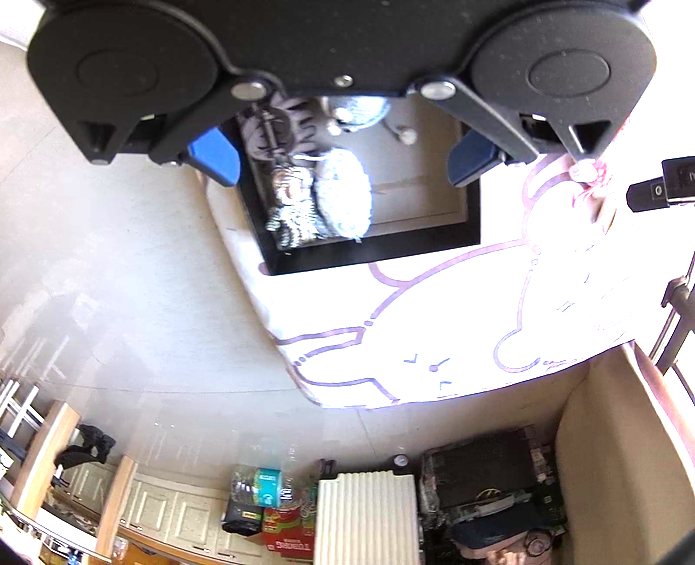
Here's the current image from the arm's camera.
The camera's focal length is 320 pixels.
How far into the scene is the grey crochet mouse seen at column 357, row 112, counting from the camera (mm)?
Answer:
About 232 millimeters.
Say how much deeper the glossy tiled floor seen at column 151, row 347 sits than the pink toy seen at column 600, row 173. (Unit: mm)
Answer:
by 492 millimeters
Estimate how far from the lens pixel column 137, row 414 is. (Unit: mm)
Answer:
Roughly 988 millimeters from the viewpoint.
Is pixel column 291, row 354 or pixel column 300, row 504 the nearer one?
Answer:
The closer one is pixel column 291, row 354.
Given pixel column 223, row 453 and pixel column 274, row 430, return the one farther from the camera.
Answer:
My answer is pixel column 223, row 453.
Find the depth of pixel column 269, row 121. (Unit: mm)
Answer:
Depth: 238 millimeters.
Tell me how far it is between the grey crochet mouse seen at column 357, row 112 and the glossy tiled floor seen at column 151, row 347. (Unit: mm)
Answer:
Straight line: 799 millimeters.
